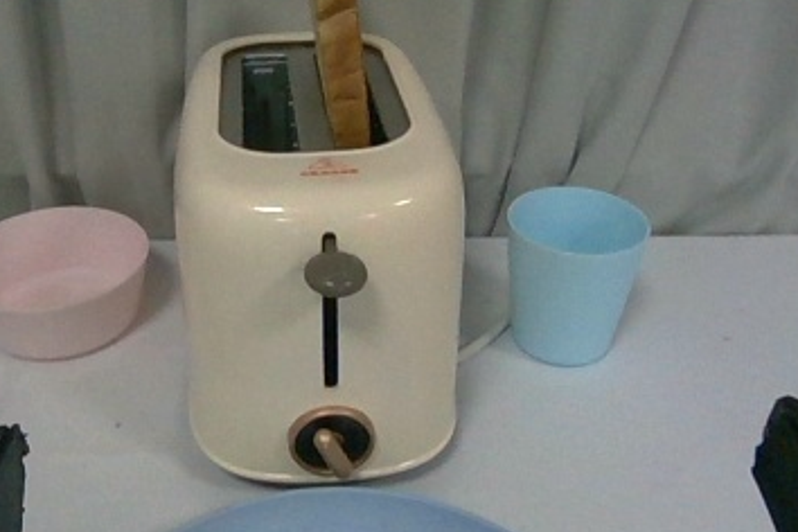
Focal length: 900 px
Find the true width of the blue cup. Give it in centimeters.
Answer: about 6.3 centimetres
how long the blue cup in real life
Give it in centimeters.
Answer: about 9.8 centimetres
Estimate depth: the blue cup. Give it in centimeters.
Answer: about 45.2 centimetres
